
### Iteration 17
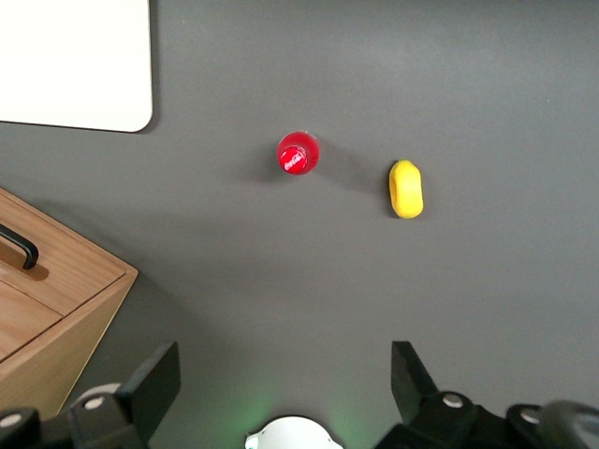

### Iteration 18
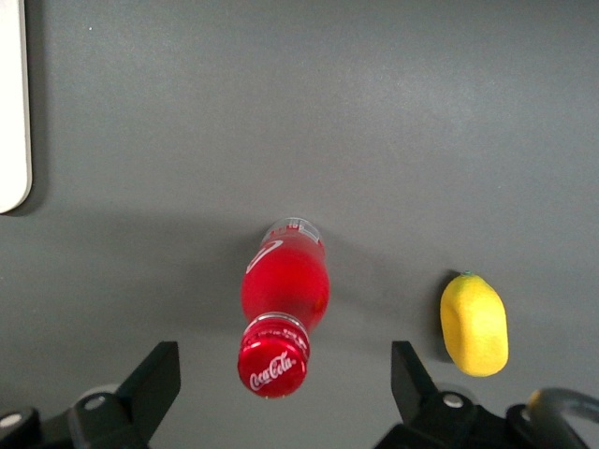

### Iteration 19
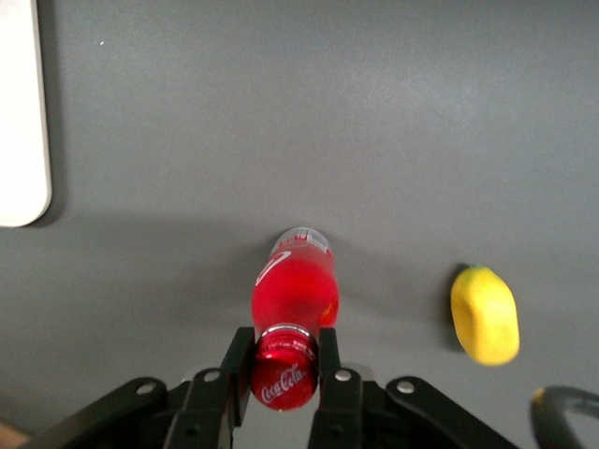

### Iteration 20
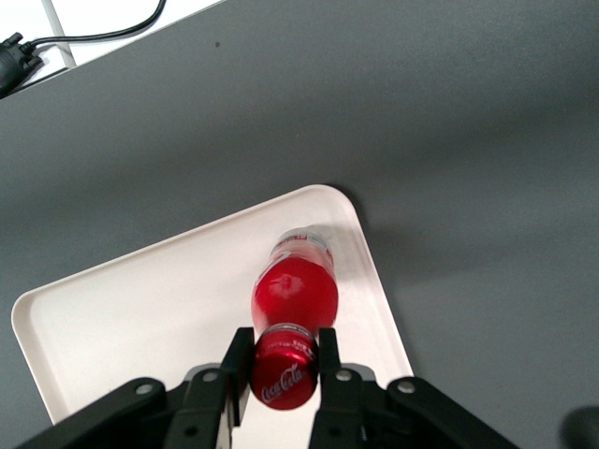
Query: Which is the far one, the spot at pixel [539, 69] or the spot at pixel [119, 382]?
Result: the spot at pixel [119, 382]
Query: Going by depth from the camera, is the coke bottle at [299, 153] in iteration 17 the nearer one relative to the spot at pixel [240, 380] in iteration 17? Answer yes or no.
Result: yes
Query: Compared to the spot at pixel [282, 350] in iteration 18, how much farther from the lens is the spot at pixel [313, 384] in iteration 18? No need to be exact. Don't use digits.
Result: twenty-one centimetres
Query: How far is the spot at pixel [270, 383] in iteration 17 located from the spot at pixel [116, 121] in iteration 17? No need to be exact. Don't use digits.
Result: fifty-one centimetres
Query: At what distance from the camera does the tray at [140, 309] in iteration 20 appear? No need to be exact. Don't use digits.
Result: thirty-five centimetres
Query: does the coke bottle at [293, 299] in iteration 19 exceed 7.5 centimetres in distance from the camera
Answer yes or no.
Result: yes
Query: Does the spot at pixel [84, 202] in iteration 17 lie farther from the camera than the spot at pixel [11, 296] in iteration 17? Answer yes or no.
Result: yes
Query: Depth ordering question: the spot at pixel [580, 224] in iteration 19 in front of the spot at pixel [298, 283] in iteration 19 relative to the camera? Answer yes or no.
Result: no
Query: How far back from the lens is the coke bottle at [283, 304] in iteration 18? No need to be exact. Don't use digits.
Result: sixteen centimetres
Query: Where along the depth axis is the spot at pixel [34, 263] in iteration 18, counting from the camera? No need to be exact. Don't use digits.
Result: thirty-one centimetres
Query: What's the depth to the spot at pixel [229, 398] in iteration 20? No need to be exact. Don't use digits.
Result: eleven centimetres
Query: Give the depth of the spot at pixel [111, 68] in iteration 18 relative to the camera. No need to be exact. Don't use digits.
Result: twenty-eight centimetres
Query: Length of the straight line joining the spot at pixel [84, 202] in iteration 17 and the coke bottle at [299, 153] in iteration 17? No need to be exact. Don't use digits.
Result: forty centimetres
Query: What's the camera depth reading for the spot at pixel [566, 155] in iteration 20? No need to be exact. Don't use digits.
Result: twenty-nine centimetres
